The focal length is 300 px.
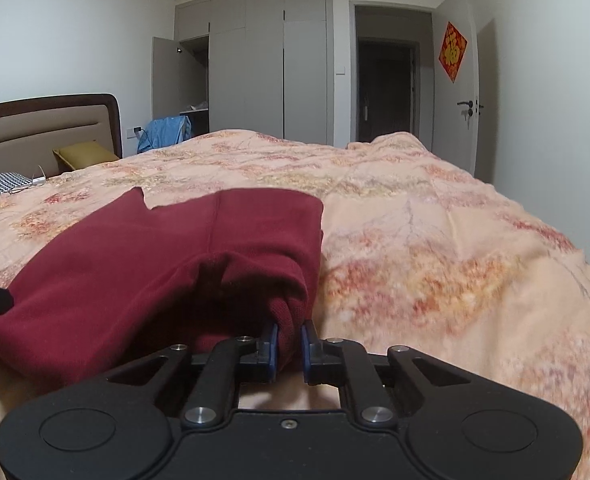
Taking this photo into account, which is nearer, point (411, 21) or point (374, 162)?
point (374, 162)

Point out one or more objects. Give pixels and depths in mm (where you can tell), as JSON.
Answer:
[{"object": "red decoration", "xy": [453, 50], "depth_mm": 1893}, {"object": "open wardrobe", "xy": [193, 82], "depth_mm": 3256}, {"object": "blue cloth", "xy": [165, 132], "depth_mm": 2612}, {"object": "bed", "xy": [447, 240], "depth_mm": 316}, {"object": "yellow pillow", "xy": [85, 154], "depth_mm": 1590}, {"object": "padded headboard", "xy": [40, 127]}]

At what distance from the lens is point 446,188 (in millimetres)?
520

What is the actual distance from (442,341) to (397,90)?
433.1 cm

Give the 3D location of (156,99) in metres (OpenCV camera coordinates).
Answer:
(-1.456, -1.509, 2.726)

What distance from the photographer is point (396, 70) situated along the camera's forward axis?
11.809 feet

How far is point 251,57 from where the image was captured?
267.4 cm

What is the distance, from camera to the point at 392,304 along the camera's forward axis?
21.7 centimetres

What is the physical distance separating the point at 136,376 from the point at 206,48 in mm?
3875

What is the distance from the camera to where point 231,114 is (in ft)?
9.643

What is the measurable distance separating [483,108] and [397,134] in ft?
4.868

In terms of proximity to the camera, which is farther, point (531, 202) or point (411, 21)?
point (411, 21)

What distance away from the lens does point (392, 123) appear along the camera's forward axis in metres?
3.854

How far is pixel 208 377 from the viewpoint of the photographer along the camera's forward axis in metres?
0.071

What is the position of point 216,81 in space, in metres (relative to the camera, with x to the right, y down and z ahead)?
(-0.830, -1.702, 2.853)

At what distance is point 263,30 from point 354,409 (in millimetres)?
3327

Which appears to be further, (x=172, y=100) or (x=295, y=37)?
(x=172, y=100)

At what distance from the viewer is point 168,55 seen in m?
2.727
